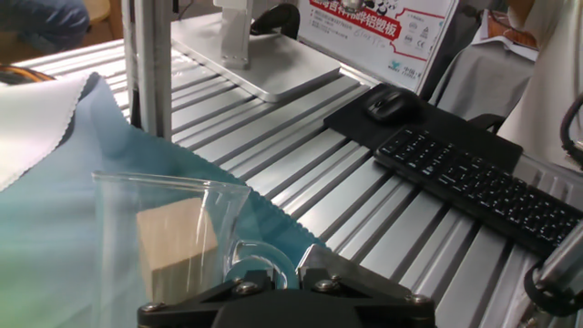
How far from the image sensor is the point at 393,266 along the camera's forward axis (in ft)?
1.373

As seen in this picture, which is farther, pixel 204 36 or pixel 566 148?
pixel 204 36

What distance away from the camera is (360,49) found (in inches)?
117.61

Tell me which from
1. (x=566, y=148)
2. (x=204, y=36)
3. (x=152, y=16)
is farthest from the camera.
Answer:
(x=204, y=36)

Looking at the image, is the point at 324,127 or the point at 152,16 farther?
the point at 324,127

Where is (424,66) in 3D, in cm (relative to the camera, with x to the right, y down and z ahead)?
(84.4, -61.2, 268.6)

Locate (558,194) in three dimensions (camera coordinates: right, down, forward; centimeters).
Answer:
(37.3, 4.8, 58.2)

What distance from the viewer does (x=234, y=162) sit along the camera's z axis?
1.650 feet

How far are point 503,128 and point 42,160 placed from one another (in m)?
1.226

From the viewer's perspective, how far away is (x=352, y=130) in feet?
2.008

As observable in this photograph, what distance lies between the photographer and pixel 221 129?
55.2 centimetres

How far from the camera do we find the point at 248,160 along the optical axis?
0.511 metres

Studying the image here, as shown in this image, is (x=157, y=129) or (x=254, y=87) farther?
(x=254, y=87)

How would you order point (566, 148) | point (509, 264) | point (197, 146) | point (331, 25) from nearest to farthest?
point (566, 148)
point (509, 264)
point (197, 146)
point (331, 25)

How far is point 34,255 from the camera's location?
35.2 centimetres

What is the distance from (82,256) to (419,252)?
12.92 inches

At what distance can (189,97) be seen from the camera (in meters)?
0.605

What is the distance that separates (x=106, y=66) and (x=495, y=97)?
210.7 cm

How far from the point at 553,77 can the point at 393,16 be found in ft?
5.828

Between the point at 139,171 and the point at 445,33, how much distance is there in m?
2.479

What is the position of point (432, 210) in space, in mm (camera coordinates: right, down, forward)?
(168, 61, 502)

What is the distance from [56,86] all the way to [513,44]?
7.155ft

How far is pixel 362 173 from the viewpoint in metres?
0.534
